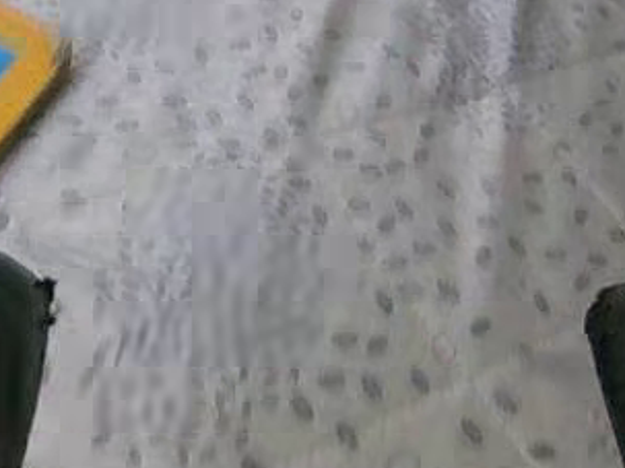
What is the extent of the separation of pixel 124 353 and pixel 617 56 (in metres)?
0.272

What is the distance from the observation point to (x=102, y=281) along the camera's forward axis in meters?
0.239

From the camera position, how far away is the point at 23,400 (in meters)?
0.091

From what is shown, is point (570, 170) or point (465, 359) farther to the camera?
point (570, 170)

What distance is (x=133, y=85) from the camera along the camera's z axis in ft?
0.948

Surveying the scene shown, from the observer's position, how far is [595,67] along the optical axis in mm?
379

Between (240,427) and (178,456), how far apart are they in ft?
0.062

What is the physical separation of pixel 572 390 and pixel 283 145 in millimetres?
124

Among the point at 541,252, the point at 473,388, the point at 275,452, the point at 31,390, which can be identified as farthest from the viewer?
the point at 541,252

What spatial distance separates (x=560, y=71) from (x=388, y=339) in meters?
0.172

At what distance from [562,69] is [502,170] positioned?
78 millimetres

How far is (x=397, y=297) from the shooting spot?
26.9cm

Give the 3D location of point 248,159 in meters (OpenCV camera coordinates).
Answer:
(-0.022, -0.025, 0.285)

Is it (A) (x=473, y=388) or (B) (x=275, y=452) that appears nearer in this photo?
(B) (x=275, y=452)

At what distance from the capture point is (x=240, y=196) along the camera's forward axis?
0.274 meters

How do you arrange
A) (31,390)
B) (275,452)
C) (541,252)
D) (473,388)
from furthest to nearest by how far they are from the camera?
1. (541,252)
2. (473,388)
3. (275,452)
4. (31,390)

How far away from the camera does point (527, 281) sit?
290 mm

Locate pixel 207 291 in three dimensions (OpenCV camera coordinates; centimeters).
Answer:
(-3.1, 1.7, 24.8)

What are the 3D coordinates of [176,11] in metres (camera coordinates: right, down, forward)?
(-0.052, -0.084, 0.319)

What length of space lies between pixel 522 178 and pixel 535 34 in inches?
3.59

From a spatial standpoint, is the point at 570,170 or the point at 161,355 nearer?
the point at 161,355

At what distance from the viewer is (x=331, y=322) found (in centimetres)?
25.5

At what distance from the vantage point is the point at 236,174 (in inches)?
11.00
